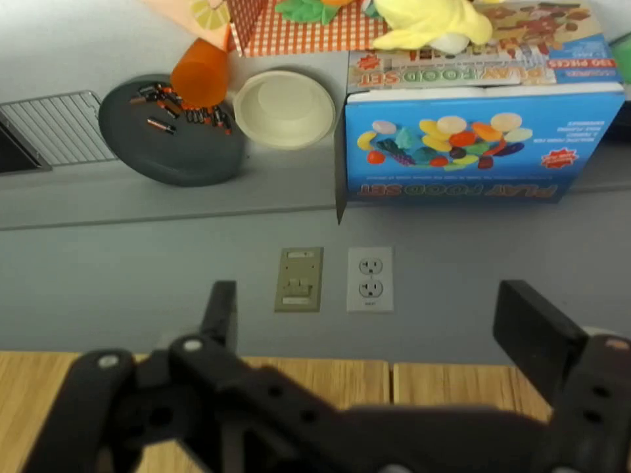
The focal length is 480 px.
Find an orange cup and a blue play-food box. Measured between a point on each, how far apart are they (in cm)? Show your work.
Orange cup: at (198, 74), depth ≈ 68.2 cm
Blue play-food box: at (496, 142), depth ≈ 57.6 cm
Gap across the image ≈ 38.9 cm
Depth gap = 68.2 − 57.6 = 10.6 cm
Straight-line distance = √(gap across the image² + depth gap²) = √(38.9² + 10.6²) = 40.3 cm
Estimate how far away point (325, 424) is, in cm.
8.3
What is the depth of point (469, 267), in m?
0.72
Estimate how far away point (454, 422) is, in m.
0.09
